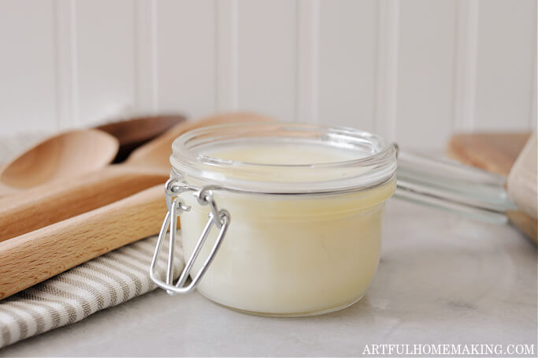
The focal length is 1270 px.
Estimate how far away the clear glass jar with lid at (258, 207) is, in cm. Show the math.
Edge pixels: (165, 188), (395, 188)
True size ≈ 8.7 cm
Apparent size = 395 - 165 = 230 px
Depth = focal length * true size / apparent size = 1270 * 8.7 / 230 = 48.0 cm
